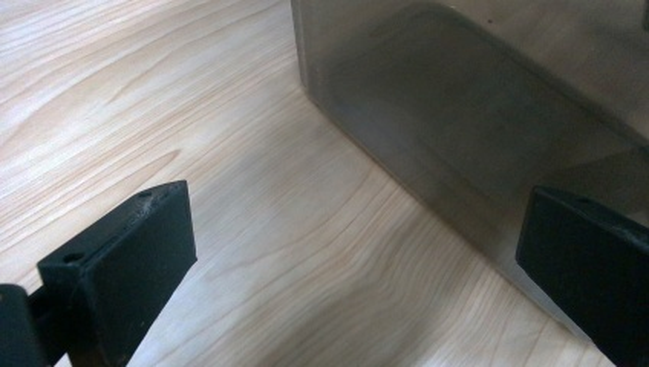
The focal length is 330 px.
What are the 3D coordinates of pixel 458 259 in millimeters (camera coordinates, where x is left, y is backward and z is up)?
(-58, -144, -33)

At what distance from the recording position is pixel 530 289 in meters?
0.134

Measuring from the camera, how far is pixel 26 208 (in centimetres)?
13.9

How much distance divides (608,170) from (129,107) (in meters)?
0.188

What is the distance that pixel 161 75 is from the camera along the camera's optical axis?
0.176m

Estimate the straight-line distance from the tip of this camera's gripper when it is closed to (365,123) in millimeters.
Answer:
46

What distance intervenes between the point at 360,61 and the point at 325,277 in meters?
0.084

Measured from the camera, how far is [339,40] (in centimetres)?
11.1

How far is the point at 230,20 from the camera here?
0.198m

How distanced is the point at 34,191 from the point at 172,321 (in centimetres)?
8.6

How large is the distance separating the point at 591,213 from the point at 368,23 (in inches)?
2.84

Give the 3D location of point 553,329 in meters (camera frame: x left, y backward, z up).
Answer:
(-0.093, -0.134, -0.059)

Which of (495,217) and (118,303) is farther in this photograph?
(495,217)

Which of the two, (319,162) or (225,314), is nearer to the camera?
(225,314)

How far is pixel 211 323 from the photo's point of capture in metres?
0.125

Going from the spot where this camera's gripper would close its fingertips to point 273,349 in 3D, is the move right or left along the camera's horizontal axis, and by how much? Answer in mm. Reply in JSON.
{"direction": "left", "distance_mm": 29}

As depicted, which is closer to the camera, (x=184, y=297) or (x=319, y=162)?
(x=184, y=297)

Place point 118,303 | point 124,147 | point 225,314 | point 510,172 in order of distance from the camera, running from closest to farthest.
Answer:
point 118,303, point 510,172, point 225,314, point 124,147

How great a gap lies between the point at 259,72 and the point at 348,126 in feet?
0.200

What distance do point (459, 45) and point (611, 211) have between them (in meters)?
0.049

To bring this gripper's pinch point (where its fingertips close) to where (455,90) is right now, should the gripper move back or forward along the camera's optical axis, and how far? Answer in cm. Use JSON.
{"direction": "back", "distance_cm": 2.7}

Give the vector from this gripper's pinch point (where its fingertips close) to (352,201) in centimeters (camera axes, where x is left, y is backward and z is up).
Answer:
(-0.3, -3.8, 0.0)

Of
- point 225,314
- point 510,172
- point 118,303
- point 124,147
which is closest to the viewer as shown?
point 118,303

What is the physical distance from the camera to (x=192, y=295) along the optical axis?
12.9cm

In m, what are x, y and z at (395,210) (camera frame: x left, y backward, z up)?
(-0.032, -0.151, -0.012)

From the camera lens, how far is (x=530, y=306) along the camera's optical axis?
13.7cm

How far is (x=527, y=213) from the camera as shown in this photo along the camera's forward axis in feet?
0.275
